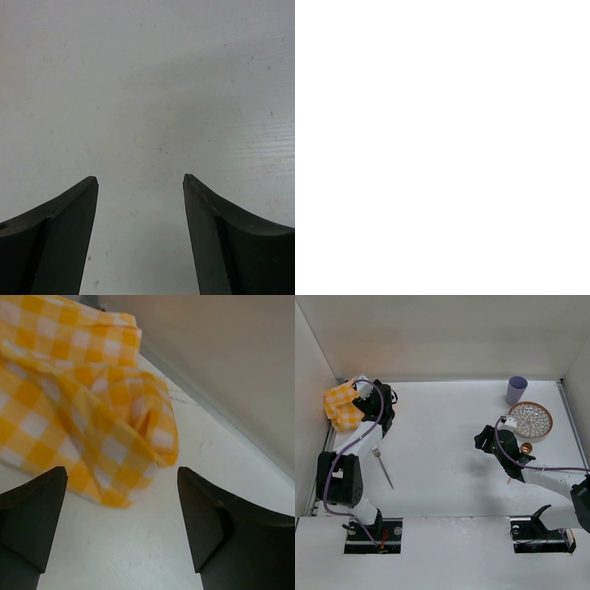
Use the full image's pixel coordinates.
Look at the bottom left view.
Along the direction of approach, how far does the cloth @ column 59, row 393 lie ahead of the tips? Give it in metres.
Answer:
Estimated 0.122 metres.
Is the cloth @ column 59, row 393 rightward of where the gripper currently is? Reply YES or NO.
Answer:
NO
